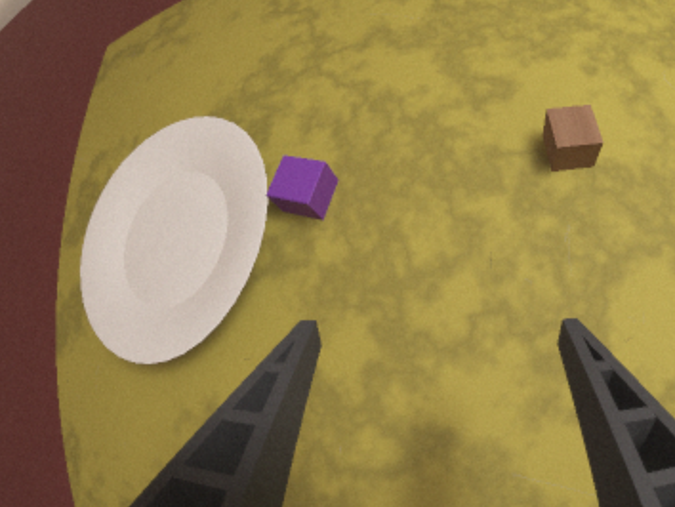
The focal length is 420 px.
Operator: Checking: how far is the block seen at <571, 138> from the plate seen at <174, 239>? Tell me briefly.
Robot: 10.5 in
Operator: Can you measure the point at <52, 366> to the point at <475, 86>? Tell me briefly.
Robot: Around 65.8 in, point to point.
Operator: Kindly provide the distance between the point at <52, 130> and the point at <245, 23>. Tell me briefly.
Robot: 83.7 in
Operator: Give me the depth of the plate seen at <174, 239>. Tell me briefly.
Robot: Depth: 11.5 in.
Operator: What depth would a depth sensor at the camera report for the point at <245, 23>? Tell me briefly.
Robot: About 14.3 in from the camera.
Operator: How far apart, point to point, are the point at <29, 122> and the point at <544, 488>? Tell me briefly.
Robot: Close to 113.9 in.
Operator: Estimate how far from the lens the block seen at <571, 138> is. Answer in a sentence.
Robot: It's about 7.5 in away.
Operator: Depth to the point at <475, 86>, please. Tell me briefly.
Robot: About 9.9 in.
